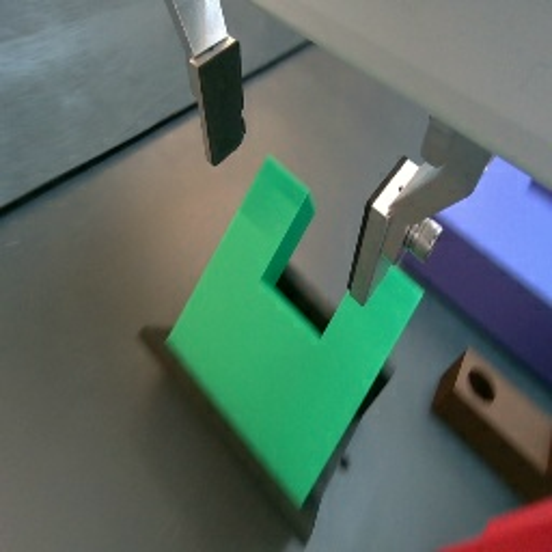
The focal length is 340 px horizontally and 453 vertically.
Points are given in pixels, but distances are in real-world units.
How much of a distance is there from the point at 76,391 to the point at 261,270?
5.03 inches

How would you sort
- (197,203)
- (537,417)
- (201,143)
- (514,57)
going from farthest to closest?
(201,143) → (197,203) → (537,417) → (514,57)

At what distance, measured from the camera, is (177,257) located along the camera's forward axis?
0.264 meters

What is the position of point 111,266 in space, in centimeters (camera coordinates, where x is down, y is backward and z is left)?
(-0.5, -24.9, 11.8)

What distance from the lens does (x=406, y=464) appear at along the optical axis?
8.58 inches

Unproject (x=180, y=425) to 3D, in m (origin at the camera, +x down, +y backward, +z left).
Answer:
(0.069, -0.205, 0.055)

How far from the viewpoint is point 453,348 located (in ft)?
0.885

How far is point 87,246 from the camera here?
0.254 metres

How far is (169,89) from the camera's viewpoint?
0.334m

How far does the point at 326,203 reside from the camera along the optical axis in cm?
32.5

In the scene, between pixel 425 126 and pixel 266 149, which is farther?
pixel 425 126

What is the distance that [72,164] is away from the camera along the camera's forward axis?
0.908 ft

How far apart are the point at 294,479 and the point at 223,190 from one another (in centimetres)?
20.2

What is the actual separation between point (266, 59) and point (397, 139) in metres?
0.178

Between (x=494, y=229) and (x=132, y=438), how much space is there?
0.934 feet

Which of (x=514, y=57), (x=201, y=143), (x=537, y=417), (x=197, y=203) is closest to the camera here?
(x=514, y=57)

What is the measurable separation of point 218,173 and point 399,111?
264 mm

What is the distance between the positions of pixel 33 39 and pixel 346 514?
0.343 m

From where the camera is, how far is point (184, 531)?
17.9 cm

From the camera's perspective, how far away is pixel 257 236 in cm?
18.7

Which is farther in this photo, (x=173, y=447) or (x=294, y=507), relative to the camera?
(x=173, y=447)

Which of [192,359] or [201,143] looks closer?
[192,359]

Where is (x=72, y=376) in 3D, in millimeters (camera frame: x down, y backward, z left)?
(47, -207, 123)
